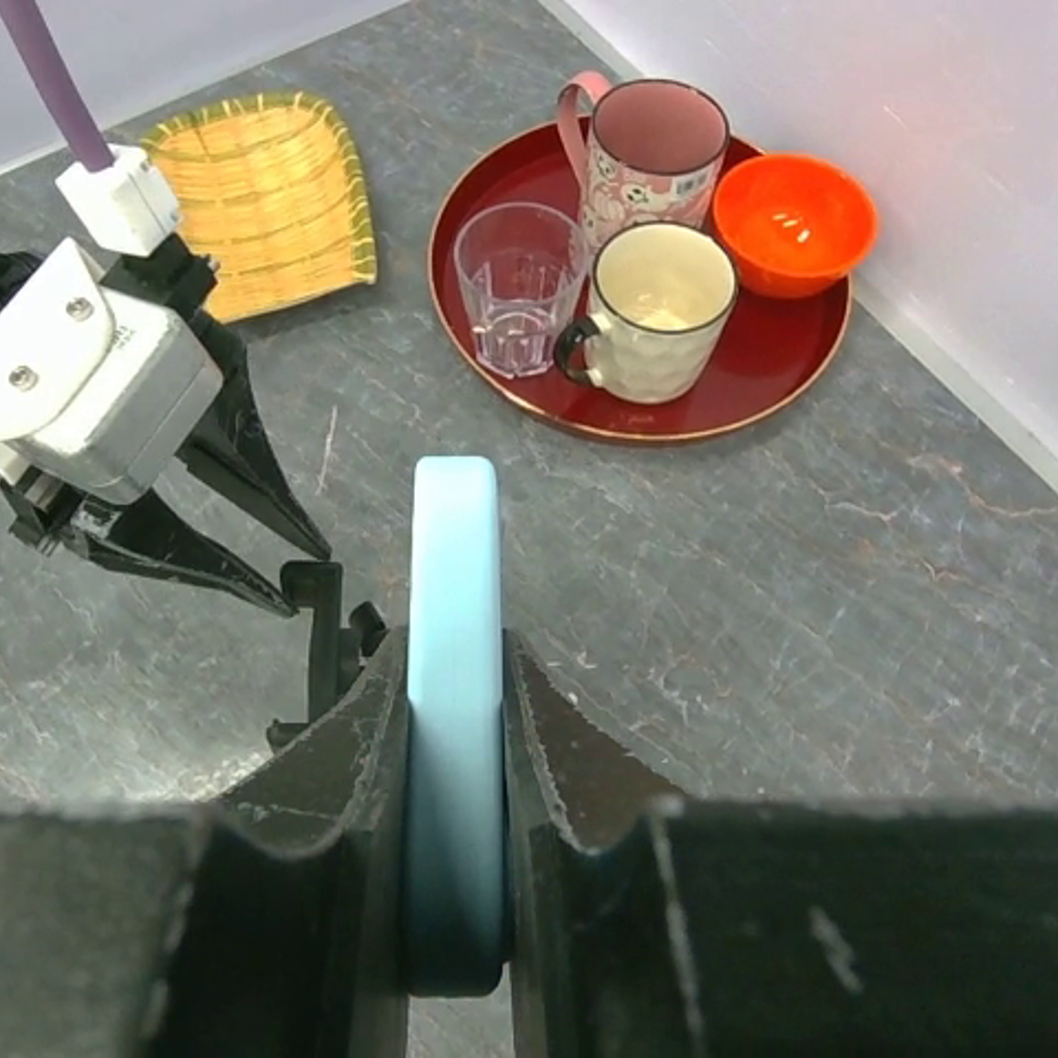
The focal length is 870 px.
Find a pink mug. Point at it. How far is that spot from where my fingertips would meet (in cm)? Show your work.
Where the fingertips would meet: at (461, 651), depth ≈ 14.9 cm
Pink mug: at (649, 159), depth ≈ 53.0 cm
Ahead = object depth - fingertip depth = 53.0 - 14.9 = 38.1 cm
Right of the fingertips ≈ 11.1 cm
Down from the fingertips ≈ -25.0 cm
Straight-line distance = sqrt(ahead^2 + right^2 + down^2) = sqrt(38.1^2 + 11.1^2 + (-25.0)^2) = 46.9 cm
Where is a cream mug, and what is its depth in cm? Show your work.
Pixel: (664, 281)
Edges: (611, 394), (691, 229)
Size in the image = sqrt((691 - 611)^2 + (394 - 229)^2) = 183 px
Physical size ≈ 11.4 cm
Depth = focal length * physical size / size in the image = 870 * 11.4 / 183 = 54.2 cm
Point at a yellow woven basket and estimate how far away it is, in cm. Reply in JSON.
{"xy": [263, 170], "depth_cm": 67.9}
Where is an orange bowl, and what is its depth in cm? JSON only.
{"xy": [796, 221], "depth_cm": 61.3}
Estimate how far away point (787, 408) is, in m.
0.593
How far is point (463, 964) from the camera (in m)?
0.096
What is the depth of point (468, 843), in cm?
10.0
